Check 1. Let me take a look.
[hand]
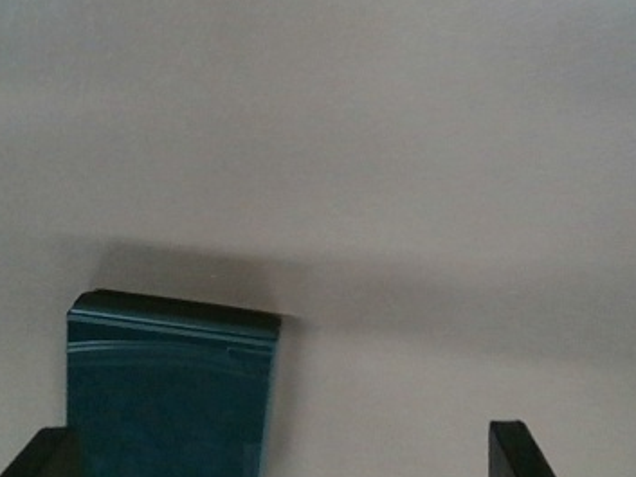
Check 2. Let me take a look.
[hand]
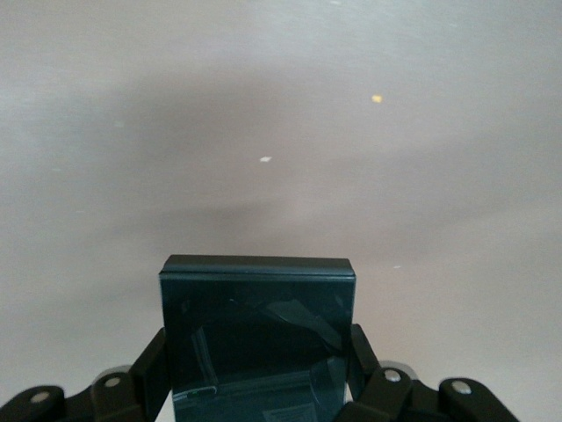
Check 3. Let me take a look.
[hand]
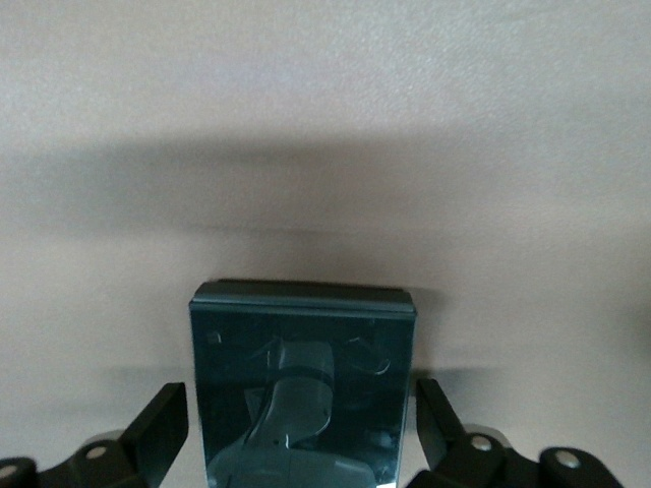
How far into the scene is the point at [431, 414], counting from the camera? 12.6 centimetres
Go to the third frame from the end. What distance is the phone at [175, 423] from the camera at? 25.1 centimetres
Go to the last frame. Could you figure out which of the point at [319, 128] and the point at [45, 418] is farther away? The point at [45, 418]
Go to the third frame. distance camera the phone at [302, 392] 12.9 centimetres
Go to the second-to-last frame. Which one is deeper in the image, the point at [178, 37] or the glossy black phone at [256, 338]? The point at [178, 37]
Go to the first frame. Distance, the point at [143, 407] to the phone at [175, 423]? 1.3 centimetres
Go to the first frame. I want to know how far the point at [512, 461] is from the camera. 13.2 centimetres
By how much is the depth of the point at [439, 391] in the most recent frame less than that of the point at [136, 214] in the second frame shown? 11.6 centimetres
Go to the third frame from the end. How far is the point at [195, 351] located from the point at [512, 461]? 13.3 centimetres
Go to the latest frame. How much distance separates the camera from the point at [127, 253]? 13.6 centimetres
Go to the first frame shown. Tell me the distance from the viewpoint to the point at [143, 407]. 24.9 centimetres
